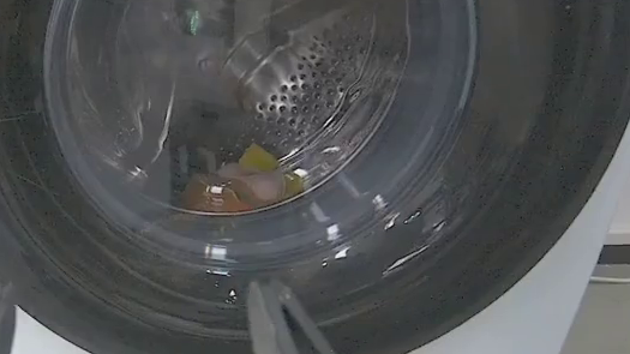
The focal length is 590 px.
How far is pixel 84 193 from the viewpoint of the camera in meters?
0.45

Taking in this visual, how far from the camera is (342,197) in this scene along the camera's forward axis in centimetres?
52.0

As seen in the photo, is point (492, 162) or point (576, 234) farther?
point (576, 234)

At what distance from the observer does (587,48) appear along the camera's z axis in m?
0.45

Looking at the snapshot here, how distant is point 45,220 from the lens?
1.367ft

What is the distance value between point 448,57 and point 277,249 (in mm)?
194

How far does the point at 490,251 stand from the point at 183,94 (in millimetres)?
263

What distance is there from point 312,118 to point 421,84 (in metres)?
0.08

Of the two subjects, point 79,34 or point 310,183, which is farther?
point 310,183

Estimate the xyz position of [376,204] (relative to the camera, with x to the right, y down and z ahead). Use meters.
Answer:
(0.048, 0.024, 0.520)

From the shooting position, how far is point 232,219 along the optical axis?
1.680 ft

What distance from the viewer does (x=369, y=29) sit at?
0.48m

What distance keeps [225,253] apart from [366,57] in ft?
0.63

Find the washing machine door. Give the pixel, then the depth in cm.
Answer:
[262,84], 47.9 cm

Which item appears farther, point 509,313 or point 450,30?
point 509,313

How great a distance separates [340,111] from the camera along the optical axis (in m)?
0.50

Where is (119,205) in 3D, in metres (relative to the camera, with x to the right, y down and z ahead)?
(-0.159, 0.022, 0.471)

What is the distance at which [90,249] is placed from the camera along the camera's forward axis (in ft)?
1.44
